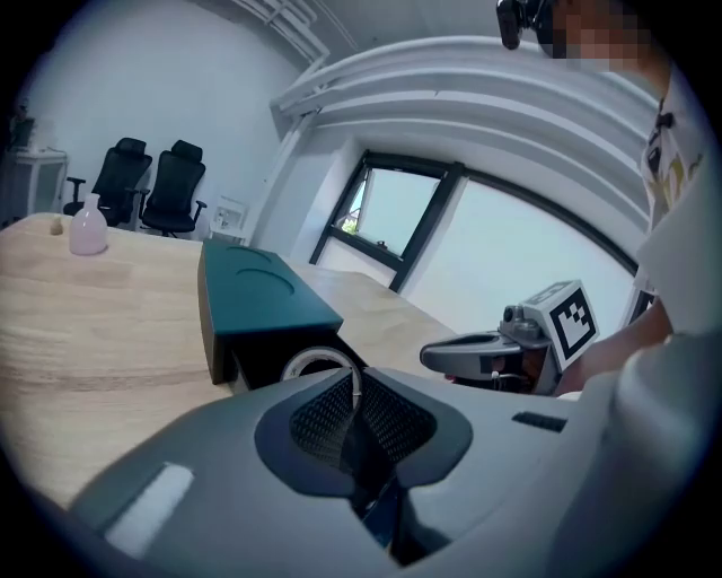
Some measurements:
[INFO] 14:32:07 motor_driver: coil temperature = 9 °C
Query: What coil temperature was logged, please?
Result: 9 °C
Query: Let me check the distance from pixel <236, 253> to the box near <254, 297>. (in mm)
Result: Around 141 millimeters.
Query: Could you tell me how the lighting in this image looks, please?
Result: Bright and fairly even indoors.
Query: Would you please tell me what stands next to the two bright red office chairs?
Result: The two office chairs are actually black, not red, and a small white stand is beside them.
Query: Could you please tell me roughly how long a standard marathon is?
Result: About 42.2 kilometres
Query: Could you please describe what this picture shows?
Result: A wide-angle view from a gripper at a light wooden table in a white room, with a teal and black box in front, a person holding another device to the right, and office chairs in the background.
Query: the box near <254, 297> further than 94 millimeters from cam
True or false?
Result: True.
